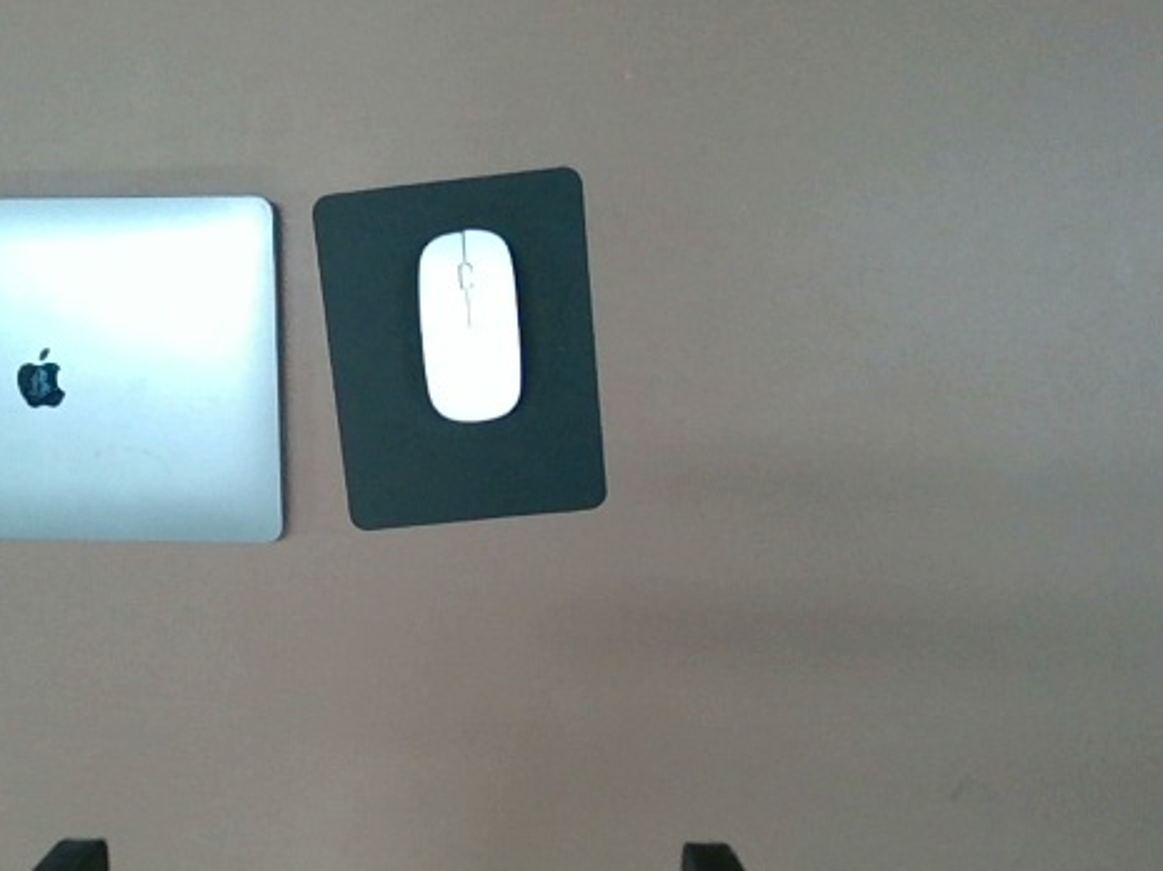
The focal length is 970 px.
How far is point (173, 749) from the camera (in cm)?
65.9
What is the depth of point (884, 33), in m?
0.559
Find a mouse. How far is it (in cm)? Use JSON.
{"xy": [466, 266], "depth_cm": 58.3}
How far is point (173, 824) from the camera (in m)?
0.670
